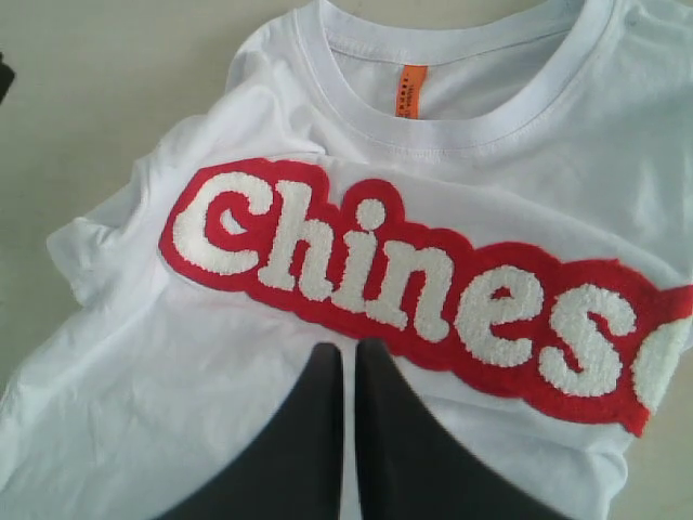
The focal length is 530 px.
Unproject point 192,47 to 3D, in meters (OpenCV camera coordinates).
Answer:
(-0.113, -0.140, 0.402)

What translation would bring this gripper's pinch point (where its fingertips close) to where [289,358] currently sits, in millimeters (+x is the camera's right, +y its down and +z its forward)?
(-31, 35, 175)

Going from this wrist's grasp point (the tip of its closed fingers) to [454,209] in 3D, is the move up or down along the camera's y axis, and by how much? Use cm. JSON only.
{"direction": "up", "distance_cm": 4.6}

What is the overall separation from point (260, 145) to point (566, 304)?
0.19 meters

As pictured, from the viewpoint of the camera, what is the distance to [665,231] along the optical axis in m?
0.24

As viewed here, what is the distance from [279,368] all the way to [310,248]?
0.225 ft

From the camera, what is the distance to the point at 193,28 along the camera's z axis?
407mm

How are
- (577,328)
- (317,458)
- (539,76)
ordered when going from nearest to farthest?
1. (317,458)
2. (577,328)
3. (539,76)

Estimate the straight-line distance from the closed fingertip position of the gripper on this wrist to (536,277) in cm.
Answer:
14.9

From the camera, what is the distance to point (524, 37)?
0.31 metres

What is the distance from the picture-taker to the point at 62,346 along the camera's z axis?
0.33 m

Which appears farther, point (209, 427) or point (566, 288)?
point (209, 427)

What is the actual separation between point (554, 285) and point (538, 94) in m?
0.11

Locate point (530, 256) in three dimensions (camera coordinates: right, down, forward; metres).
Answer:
(0.085, 0.010, 0.245)

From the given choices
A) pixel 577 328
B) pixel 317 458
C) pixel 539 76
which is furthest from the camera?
pixel 539 76

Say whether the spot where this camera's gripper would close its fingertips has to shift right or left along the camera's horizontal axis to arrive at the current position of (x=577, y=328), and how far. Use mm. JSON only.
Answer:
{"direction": "right", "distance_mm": 98}

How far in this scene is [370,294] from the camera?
0.922 feet

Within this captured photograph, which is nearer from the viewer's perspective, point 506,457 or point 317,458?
point 317,458

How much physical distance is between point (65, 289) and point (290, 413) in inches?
13.27

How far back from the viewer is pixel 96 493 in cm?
30.9

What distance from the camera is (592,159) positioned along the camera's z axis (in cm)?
27.2

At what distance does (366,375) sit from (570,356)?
0.535 ft

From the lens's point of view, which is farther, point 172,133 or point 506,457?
point 172,133

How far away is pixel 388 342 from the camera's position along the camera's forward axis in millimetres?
271

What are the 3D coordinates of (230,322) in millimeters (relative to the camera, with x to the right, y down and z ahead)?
(-66, 51, 310)

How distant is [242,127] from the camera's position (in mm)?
321

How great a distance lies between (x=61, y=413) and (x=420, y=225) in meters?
0.25
